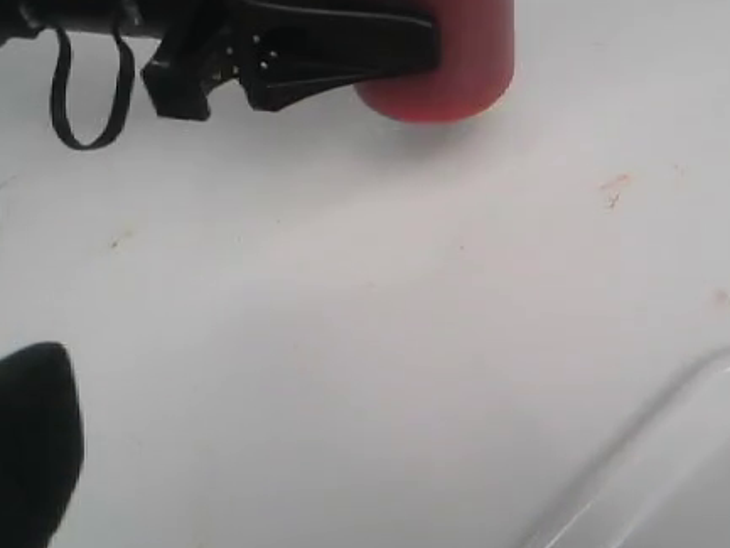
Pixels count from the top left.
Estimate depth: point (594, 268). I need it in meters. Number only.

0.321

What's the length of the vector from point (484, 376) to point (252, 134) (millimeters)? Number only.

235

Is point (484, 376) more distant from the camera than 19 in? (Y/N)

N

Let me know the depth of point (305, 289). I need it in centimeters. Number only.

37.3

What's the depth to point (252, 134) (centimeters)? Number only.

47.7

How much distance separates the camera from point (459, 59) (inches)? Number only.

12.1

